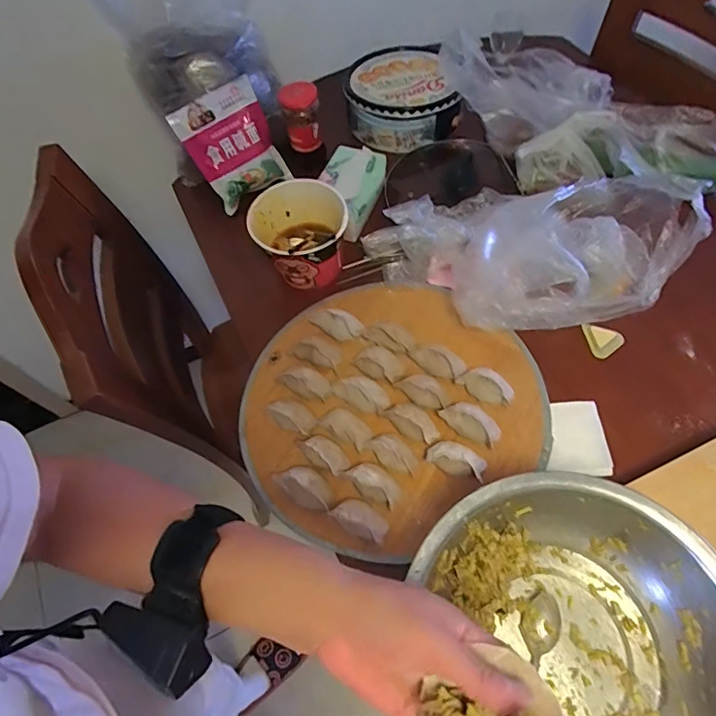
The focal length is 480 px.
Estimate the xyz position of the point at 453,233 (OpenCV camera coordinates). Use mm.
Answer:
(137, -180, 692)

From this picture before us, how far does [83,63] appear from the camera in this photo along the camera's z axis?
0.705 m

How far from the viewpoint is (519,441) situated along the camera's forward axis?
2.019ft

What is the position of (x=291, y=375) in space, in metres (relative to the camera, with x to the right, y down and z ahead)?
(-0.088, 0.023, 0.631)

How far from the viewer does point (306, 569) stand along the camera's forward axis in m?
0.289

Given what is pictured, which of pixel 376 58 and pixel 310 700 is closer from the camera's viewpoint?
pixel 376 58

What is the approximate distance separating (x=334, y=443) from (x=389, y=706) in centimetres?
35.9

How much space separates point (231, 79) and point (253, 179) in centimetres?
14.5

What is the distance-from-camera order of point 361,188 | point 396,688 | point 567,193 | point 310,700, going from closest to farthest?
point 396,688
point 567,193
point 361,188
point 310,700

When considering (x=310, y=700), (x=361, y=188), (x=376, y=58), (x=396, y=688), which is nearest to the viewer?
(x=396, y=688)

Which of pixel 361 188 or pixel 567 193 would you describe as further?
pixel 361 188

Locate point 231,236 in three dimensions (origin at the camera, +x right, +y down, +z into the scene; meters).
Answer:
(-0.217, -0.208, 0.819)

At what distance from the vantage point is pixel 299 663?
1135 millimetres

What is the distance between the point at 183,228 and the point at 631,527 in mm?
1053

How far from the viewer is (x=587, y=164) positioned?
2.559 feet

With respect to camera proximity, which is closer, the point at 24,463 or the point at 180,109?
the point at 24,463

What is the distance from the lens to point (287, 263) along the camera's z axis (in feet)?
2.212

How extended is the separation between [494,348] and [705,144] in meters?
0.501

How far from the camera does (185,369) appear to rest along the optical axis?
3.072 feet

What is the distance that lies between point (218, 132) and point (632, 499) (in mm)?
720

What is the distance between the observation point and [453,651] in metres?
0.256

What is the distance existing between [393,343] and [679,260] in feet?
1.275

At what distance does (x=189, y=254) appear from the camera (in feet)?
3.935
